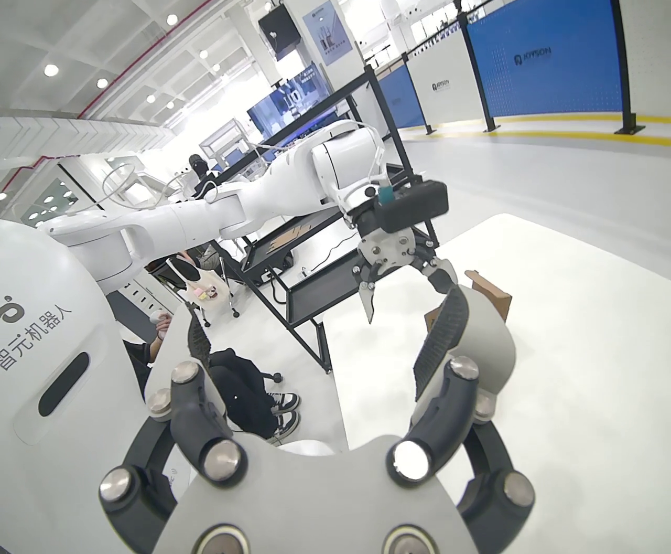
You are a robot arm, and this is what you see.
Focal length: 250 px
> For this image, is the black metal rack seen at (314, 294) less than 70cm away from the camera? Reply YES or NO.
NO.
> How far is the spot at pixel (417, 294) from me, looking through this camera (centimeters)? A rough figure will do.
64cm or so.
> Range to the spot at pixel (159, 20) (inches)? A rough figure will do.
The depth is 132in.
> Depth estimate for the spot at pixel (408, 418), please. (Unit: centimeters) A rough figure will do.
42cm from the camera.
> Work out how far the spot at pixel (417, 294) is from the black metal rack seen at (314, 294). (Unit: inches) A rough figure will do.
28in or so.
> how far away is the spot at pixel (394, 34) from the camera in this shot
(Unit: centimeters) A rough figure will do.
Maybe 410cm.
